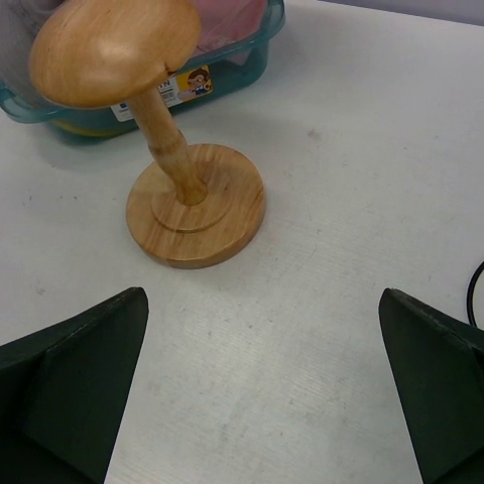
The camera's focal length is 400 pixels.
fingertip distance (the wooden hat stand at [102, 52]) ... 18.8 cm
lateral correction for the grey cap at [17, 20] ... left
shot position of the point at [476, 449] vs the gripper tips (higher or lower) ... lower
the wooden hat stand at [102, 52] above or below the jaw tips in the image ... above
